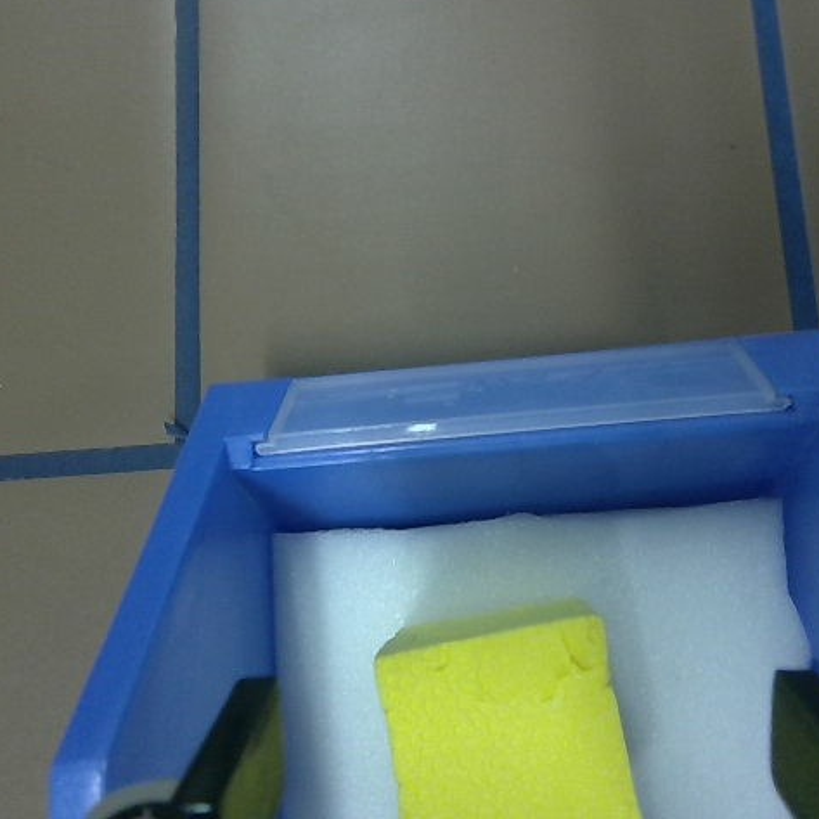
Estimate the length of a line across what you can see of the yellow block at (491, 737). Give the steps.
Actual size ~ 5.5 cm
Edge pixels: (393, 757), (618, 713)
Apparent size = sqrt((618 - 393)**2 + (757 - 713)**2) = 229 px
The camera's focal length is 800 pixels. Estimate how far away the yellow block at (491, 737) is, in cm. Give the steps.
Distance = focal length * actual size / apparent size = 800 * 5.5 / 229 = 19.2 cm
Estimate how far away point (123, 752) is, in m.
0.16
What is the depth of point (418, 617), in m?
0.26
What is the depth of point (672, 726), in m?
0.25
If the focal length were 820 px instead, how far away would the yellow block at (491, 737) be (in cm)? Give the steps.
Distance = focal length * actual size / apparent size = 820 * 5.5 / 229 = 19.7 cm
